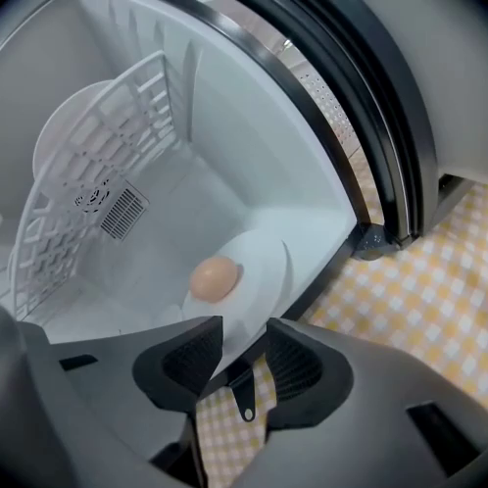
Width-wise, the pale brown egg-shaped food located at (215, 278) comes in at 42 mm.
